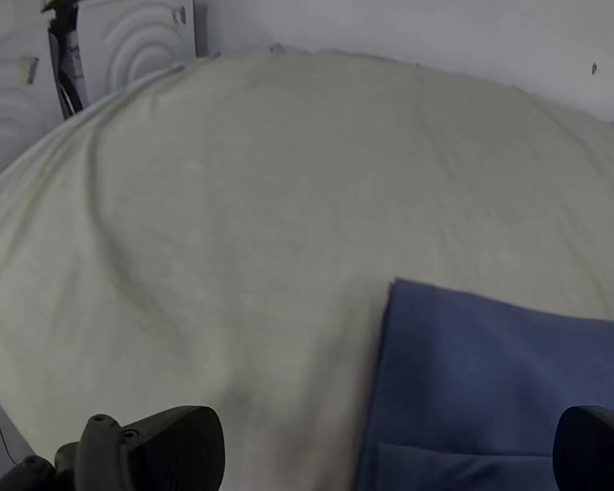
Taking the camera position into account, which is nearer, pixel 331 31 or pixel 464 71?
pixel 464 71

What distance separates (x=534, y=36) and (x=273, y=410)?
1229 millimetres

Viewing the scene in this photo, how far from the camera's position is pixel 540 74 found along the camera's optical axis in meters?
0.721

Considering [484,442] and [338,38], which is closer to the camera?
[484,442]

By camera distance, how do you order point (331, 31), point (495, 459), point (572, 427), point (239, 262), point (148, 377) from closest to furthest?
point (572, 427) < point (495, 459) < point (148, 377) < point (239, 262) < point (331, 31)

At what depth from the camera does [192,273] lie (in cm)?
18.8

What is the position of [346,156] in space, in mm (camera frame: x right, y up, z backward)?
(37, 87, -285)

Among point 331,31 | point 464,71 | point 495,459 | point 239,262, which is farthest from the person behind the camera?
point 331,31

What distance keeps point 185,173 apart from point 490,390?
305 millimetres

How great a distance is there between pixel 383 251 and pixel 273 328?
8.5 cm

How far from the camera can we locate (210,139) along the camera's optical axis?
1.104 ft

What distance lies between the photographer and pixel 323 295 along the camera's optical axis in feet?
0.554

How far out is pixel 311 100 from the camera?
423 mm

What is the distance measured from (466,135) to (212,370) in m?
0.372

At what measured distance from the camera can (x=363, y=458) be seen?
0.102 metres

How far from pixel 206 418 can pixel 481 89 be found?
0.808 metres

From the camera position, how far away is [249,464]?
10.5cm

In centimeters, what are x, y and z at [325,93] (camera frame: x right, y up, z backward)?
(1.9, 24.6, -44.9)

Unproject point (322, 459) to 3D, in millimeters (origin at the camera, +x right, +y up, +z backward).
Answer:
(1, -89, -105)

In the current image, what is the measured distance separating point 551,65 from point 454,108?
2.546ft

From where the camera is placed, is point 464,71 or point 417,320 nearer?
point 417,320

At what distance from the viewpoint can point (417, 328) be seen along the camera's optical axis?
14.3 centimetres

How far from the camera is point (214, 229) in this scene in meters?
0.218
